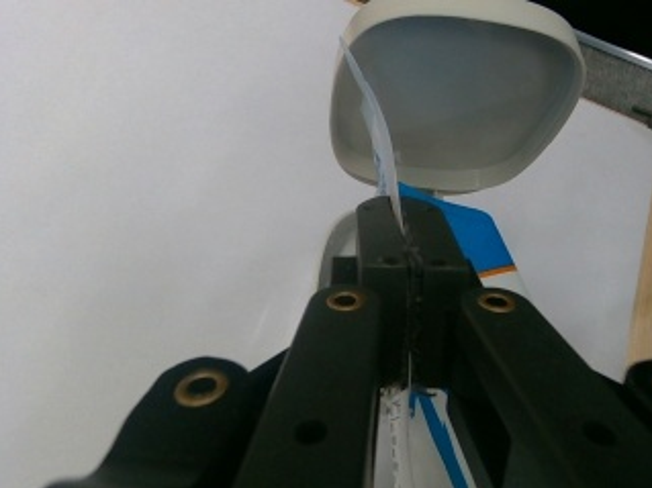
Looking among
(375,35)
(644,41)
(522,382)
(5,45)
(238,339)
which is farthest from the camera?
(644,41)

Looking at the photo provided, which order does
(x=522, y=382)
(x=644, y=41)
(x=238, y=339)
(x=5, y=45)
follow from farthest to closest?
1. (x=644, y=41)
2. (x=5, y=45)
3. (x=238, y=339)
4. (x=522, y=382)

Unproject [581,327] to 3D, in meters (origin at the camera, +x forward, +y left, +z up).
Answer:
(0.265, -0.161, -0.053)

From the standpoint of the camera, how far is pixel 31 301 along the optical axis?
25.8cm

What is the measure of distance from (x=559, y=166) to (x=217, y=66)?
262 millimetres

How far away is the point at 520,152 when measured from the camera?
15.7 cm

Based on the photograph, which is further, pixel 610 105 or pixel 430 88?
pixel 610 105

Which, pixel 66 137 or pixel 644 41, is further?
pixel 644 41

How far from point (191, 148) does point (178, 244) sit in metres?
0.070

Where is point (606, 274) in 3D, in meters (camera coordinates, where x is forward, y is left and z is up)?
(0.281, -0.188, -0.021)

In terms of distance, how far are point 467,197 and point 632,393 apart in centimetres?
25.0

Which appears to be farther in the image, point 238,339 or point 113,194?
point 113,194

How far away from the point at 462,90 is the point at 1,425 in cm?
26.4

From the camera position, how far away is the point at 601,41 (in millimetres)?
1186

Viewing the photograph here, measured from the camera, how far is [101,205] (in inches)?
11.16

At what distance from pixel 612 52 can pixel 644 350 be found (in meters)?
1.276

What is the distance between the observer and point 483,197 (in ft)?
0.979

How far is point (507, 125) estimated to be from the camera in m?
0.147

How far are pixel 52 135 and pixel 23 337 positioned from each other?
0.433 feet

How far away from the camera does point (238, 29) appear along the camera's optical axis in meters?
0.349

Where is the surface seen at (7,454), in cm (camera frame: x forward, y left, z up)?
(22.8, 15.3, -10.2)

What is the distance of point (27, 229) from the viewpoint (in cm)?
27.5

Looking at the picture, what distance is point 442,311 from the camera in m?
0.087
